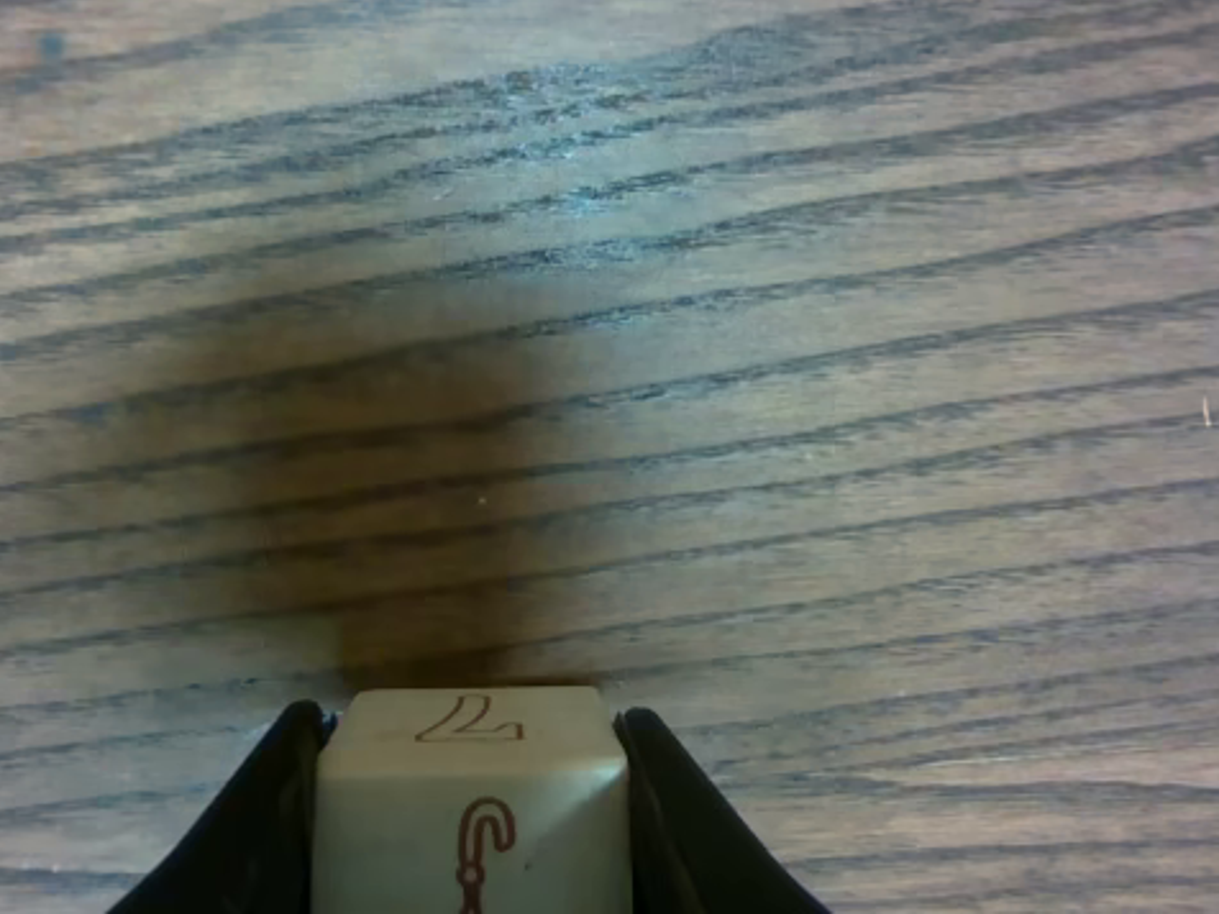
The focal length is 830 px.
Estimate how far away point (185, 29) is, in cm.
10.1
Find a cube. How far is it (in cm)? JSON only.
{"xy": [469, 812], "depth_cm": 7.7}
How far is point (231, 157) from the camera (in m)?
0.103
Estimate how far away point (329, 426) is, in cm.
10.7
